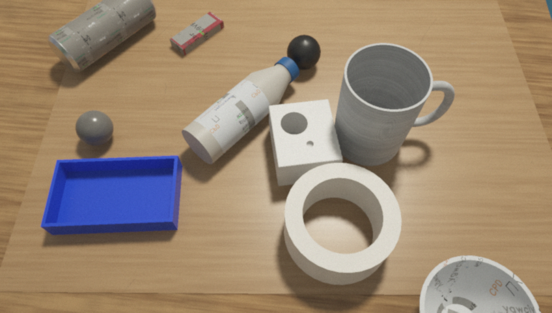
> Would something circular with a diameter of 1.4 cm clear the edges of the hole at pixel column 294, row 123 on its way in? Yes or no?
Yes
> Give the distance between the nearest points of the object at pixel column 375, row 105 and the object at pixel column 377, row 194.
2.9 cm
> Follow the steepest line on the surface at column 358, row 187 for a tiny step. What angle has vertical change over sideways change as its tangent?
90 deg
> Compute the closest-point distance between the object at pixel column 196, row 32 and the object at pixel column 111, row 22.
4.1 cm
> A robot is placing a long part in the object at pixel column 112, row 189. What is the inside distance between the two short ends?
12.2 cm
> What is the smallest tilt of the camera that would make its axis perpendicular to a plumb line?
61 deg
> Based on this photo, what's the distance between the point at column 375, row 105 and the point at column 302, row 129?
9.6 cm
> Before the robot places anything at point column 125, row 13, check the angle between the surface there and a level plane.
50 deg
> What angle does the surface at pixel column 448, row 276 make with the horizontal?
60 deg
